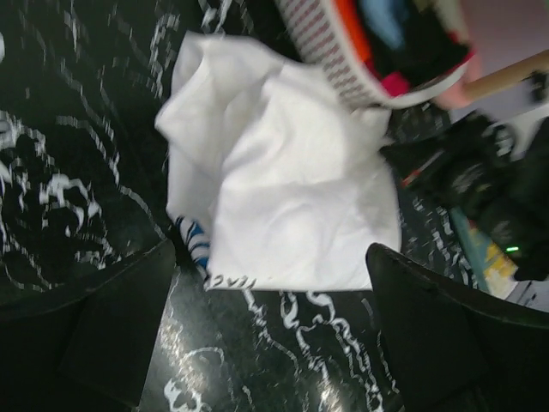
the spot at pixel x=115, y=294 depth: 9.3 centimetres
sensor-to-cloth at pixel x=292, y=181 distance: 30.7 centimetres
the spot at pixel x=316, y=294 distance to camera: 37.6 centimetres
